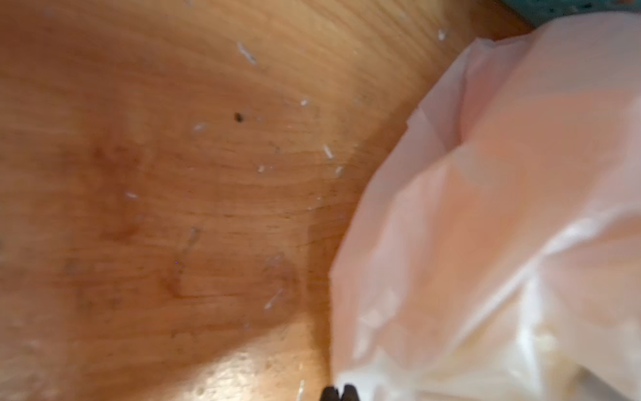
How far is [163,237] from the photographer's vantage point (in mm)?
96

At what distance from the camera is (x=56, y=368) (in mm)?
86

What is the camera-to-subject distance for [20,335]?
83 mm

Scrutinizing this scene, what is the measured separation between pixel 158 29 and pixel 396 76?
0.084m

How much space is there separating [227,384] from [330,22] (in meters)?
0.121

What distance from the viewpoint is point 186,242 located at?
0.099 metres

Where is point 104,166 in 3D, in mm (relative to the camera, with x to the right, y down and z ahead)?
(-56, -8, 89)

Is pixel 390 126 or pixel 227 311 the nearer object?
pixel 227 311

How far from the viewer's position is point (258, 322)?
11.2 centimetres

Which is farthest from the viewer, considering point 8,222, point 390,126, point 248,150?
point 390,126

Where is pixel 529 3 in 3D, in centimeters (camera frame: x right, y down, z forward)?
(9.4, -8.3, 14.6)

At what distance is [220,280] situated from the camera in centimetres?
10.5

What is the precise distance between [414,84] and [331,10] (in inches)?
1.73

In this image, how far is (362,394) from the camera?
0.372ft

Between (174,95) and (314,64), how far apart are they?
47 mm

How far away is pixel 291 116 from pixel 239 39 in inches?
1.03

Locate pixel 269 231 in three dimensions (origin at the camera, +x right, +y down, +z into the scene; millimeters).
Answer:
(-17, 10, 112)

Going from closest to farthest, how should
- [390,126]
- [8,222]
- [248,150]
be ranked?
1. [8,222]
2. [248,150]
3. [390,126]

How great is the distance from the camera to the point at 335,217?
12.4 centimetres

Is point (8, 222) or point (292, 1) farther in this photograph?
point (292, 1)

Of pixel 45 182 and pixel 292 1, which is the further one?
pixel 292 1

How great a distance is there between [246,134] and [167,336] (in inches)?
2.47

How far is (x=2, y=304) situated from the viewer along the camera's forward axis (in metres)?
0.081
